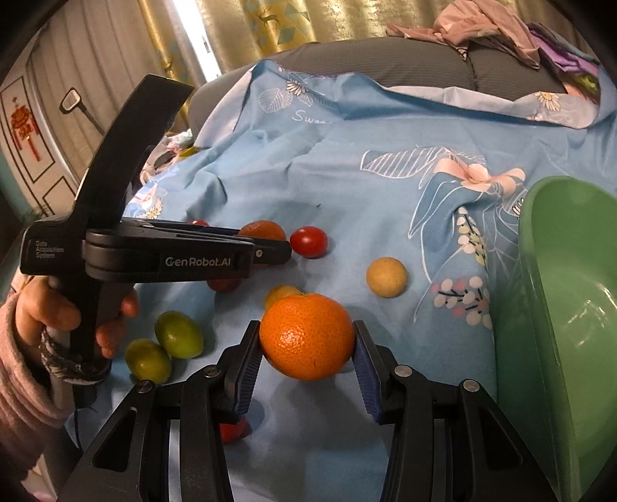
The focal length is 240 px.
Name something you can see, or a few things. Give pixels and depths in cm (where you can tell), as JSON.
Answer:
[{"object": "green bowl", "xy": [558, 309]}, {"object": "grey sofa", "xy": [424, 62]}, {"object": "tan round fruit", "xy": [386, 276], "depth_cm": 13.9}, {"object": "small yellow fruit", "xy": [281, 295]}]

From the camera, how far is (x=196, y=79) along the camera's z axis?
71.7 centimetres

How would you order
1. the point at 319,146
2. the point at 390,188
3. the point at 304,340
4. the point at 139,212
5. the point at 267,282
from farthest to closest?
the point at 139,212, the point at 319,146, the point at 390,188, the point at 267,282, the point at 304,340

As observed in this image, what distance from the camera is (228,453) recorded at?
93 mm

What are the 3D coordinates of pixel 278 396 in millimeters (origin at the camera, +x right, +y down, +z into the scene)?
(-17, 77, 124)

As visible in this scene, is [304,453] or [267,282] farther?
[267,282]

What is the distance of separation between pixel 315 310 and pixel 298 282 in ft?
0.270

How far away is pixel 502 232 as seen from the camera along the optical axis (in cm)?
15.0

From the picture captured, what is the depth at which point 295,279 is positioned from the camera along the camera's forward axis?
18.2 centimetres

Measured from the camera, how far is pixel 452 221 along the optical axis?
0.460 feet

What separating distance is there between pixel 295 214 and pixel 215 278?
0.149 metres

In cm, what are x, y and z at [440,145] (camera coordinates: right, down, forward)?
(18.4, -16.5, 26.2)

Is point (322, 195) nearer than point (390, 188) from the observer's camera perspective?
No

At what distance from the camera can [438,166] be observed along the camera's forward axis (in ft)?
0.612

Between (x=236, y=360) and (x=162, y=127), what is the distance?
106mm

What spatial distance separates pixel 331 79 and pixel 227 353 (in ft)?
1.636

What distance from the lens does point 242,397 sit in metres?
0.070

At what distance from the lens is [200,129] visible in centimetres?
55.5
